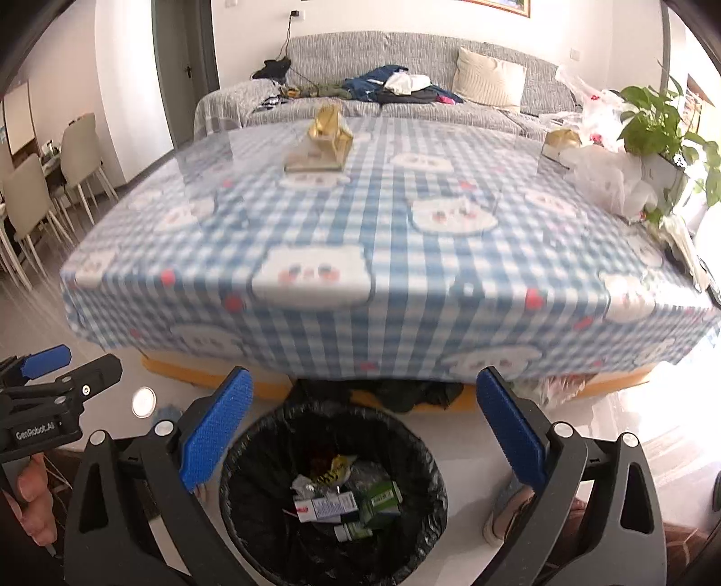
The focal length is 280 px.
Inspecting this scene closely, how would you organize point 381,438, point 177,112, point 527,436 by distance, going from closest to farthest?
point 527,436
point 381,438
point 177,112

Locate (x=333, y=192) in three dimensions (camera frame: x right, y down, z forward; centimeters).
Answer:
(-4.1, -12.1, 31.7)

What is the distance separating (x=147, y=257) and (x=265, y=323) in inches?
6.95

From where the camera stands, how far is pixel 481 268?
226 mm

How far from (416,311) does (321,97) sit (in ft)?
4.741

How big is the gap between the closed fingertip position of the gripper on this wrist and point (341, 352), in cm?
15.3

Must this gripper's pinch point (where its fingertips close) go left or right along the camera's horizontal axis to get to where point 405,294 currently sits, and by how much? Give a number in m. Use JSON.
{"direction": "right", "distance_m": 0.028}

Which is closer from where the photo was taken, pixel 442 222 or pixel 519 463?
pixel 519 463

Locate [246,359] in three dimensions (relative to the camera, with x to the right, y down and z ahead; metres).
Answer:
(-0.149, 0.081, 0.314)

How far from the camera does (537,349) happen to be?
25.7cm

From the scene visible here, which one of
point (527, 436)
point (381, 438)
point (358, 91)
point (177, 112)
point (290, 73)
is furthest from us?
point (177, 112)

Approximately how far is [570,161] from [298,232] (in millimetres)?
519

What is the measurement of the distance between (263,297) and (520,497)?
1.844 feet

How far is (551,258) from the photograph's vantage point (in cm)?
23.7

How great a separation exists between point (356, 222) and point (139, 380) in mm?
821

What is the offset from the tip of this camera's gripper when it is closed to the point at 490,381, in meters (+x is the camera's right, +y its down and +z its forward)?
(0.047, -0.002, -0.031)

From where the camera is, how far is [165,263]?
0.238 m

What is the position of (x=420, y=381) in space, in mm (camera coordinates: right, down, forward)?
(84, 139, 423)

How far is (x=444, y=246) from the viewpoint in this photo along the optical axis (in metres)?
0.245

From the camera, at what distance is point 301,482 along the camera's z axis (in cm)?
42.1

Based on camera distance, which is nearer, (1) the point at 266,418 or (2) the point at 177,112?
(1) the point at 266,418

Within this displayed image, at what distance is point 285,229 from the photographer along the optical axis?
267mm

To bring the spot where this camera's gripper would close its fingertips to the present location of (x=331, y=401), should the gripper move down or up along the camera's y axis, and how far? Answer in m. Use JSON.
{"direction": "down", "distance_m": 0.106}

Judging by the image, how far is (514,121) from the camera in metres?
1.032

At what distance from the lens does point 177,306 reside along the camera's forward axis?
0.246 m

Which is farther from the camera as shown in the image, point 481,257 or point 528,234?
point 528,234

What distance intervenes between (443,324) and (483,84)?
163.9 cm
